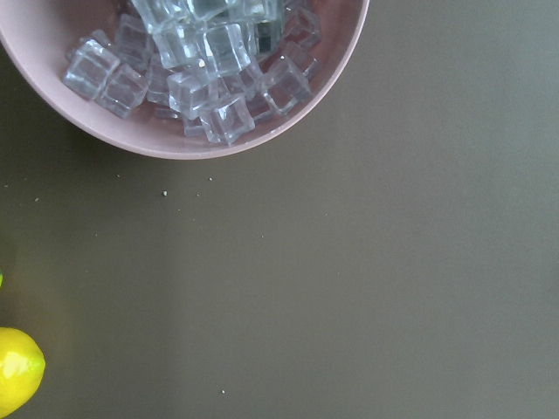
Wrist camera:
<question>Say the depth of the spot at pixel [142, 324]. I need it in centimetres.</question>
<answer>33 centimeters</answer>
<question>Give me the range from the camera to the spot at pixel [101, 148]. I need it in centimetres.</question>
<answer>31 centimeters</answer>
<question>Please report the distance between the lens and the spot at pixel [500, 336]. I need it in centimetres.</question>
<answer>35 centimeters</answer>
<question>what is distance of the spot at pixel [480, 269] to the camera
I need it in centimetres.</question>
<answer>34 centimeters</answer>
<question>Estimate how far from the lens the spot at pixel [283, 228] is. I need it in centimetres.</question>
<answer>33 centimeters</answer>
